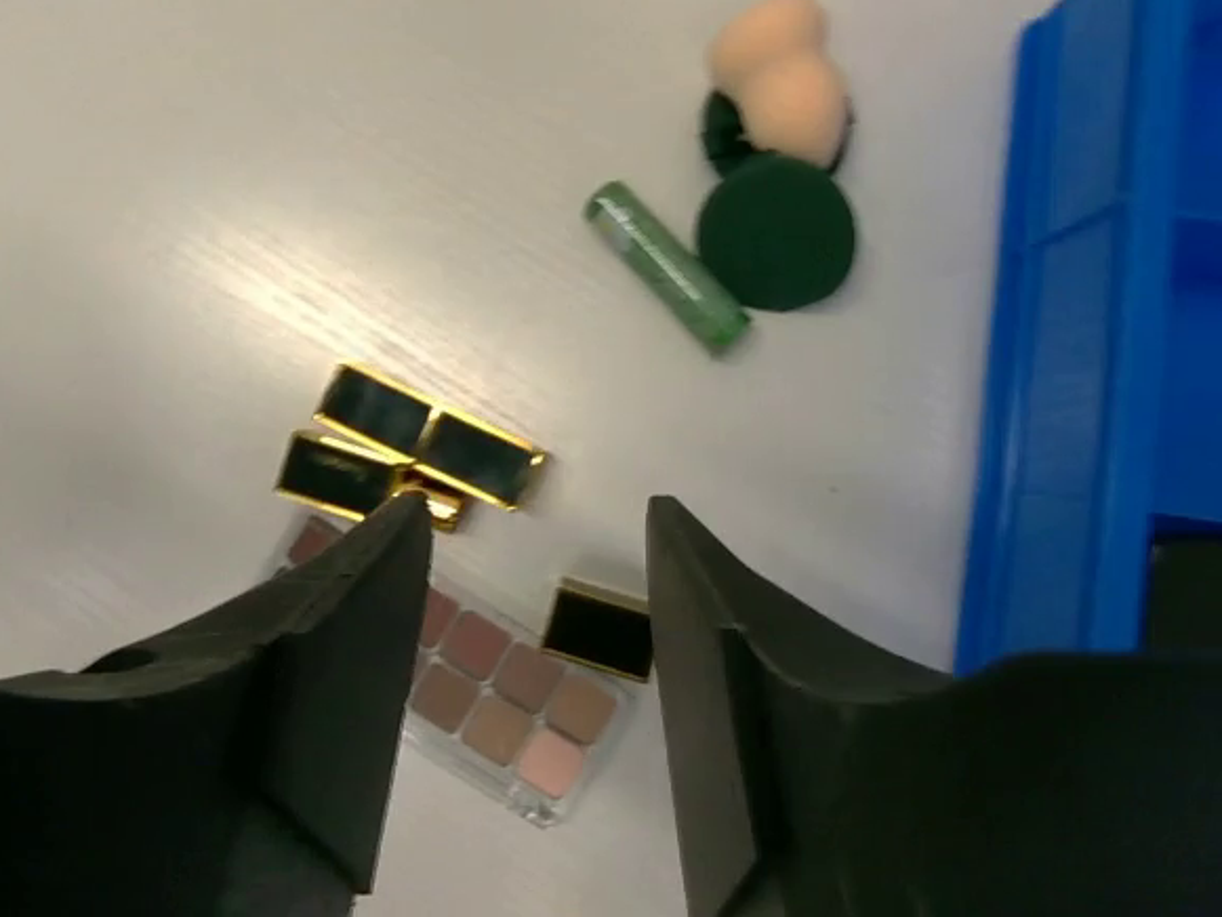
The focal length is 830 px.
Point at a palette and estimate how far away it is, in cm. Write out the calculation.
Pixel: (522, 722)
Endpoints: (458, 773), (537, 641)
Size in pixels = sqrt((537 - 458)**2 + (773 - 641)**2) = 154 px
Physical size ~ 5.3 cm
Distance = focal length * physical size / size in pixels = 830 * 5.3 / 154 = 28.6 cm
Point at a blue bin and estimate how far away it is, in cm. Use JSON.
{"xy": [1103, 400], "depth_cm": 20.9}
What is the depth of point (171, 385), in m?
0.294
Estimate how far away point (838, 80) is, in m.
0.258
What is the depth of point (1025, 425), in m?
0.256
